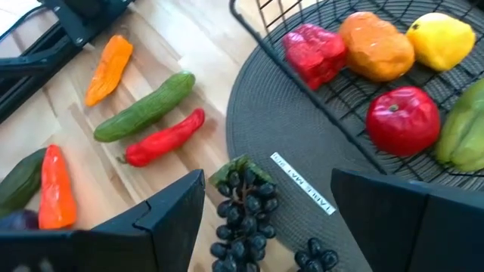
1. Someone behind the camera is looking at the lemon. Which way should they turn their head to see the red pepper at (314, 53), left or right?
Left.
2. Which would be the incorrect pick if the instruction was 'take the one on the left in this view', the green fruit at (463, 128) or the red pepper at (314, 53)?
The green fruit.
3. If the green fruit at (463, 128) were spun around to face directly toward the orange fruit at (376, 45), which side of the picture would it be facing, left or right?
Left.
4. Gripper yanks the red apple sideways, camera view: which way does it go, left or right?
Left.
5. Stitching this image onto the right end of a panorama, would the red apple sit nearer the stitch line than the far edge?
No.
